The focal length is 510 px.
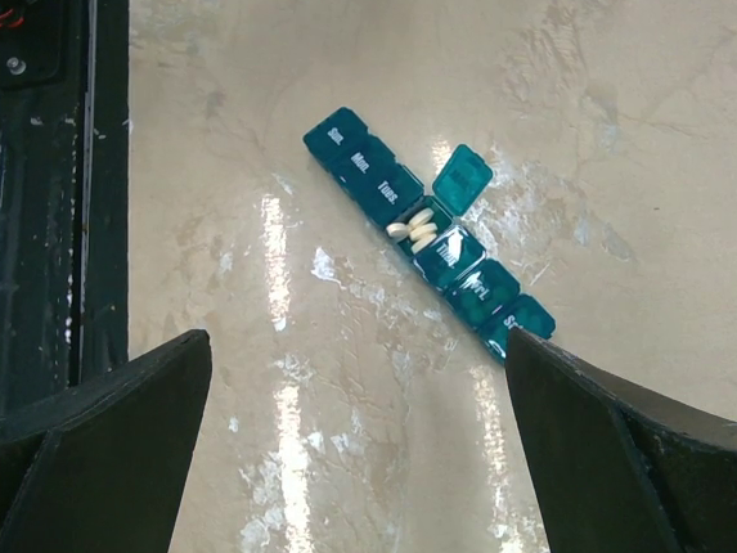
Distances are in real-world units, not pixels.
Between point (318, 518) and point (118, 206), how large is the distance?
0.260 meters

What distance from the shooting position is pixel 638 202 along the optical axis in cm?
32.7

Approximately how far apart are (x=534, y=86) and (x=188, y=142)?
0.256 meters

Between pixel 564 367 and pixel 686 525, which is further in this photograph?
pixel 564 367

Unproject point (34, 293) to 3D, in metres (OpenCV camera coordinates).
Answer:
(-0.238, 0.012, 0.353)

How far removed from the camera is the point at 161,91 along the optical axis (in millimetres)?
393

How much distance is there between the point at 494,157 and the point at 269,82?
178 mm

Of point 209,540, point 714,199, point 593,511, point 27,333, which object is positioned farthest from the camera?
point 27,333

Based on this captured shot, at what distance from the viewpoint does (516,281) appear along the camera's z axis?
0.984 ft

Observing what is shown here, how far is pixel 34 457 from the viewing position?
0.222 ft

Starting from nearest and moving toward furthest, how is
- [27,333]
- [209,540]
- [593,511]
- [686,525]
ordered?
[686,525], [593,511], [209,540], [27,333]

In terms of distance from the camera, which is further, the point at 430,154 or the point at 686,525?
the point at 430,154

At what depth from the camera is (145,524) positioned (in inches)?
4.08

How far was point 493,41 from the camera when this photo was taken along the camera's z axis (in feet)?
1.220

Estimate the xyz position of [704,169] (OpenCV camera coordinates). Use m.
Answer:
(0.218, -0.070, 0.329)

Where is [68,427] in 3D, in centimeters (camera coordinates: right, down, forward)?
(-4.6, 2.3, 7.7)

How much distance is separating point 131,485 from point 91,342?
0.938 ft

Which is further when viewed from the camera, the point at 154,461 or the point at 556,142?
the point at 556,142

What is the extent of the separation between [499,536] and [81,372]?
0.287 meters

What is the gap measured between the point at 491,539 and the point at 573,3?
371 millimetres

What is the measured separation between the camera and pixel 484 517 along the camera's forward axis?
0.287 m

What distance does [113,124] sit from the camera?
0.390 m

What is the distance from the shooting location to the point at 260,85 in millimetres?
384
